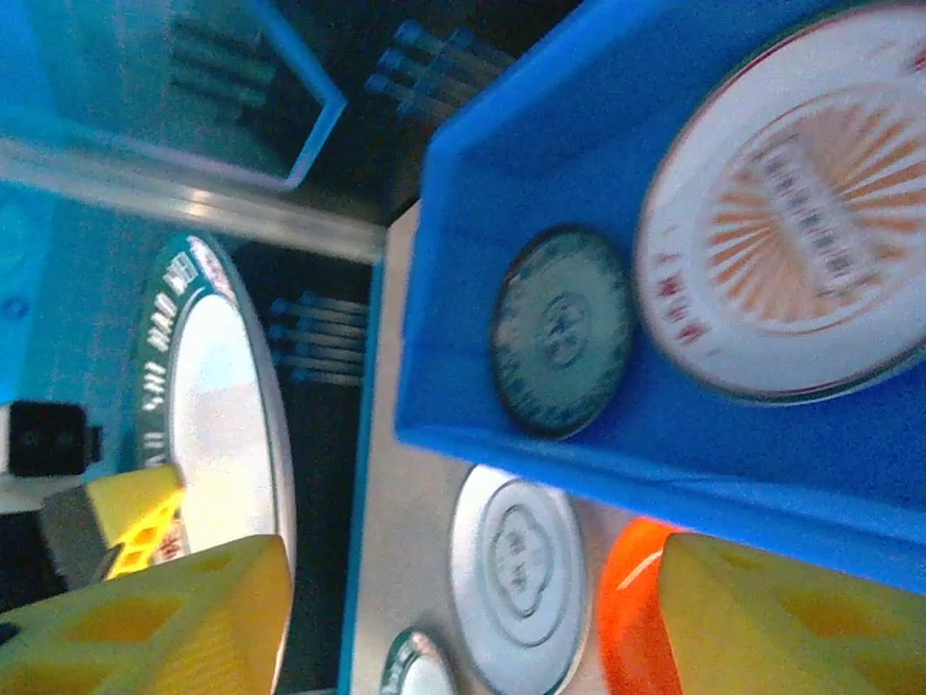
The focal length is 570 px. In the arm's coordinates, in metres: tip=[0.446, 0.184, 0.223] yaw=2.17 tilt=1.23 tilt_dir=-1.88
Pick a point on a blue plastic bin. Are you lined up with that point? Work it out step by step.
Blue plastic bin: pixel (818, 484)
Going straight down, the gripper lands at: (849, 565)
Gap right in the image ≈ -0.055 m
Gap up in the image ≈ 0.034 m
Image right, in the arm's axes = (cos(yaw), sin(yaw)) = (cos(2.17), sin(2.17)) = (-0.564, 0.826)
Image up, in the arm's axes = (-sin(yaw), cos(yaw)) = (-0.826, -0.564)
Move = gap right * image right + gap up * image up = -0.055 * (-0.564, 0.826) + 0.034 * (-0.826, -0.564) = (0.003, -0.065) m
New position = tip + move = (0.446, 0.184) + (0.003, -0.065) = (0.449, 0.119) m
Distance to move = sqrt(0.003^2 + (-0.065)^2) = 0.065 m
Lined up (within 0.02 m)? 0.065 >= 0.02, so no
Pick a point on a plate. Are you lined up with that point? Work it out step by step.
Plate: pixel (783, 235)
Going straight down, the gripper lands at: (849, 565)
Gap right in the image ≈ -0.036 m
Gap up in the image ≈ 0.146 m
Image right, in the arm's axes = (cos(yaw), sin(yaw)) = (cos(2.17), sin(2.17)) = (-0.564, 0.826)
Image up, in the arm's axes = (-sin(yaw), cos(yaw)) = (-0.826, -0.564)
Move = gap right * image right + gap up * image up = -0.036 * (-0.564, 0.826) + 0.146 * (-0.826, -0.564) = (-0.100, -0.112) m
New position = tip + move = (0.446, 0.184) + (-0.100, -0.112) = (0.346, 0.072) m
Distance to move = sqrt((-0.100)^2 + (-0.112)^2) = 0.150 m
Lined up (within 0.02 m)? 0.150 >= 0.02, so no
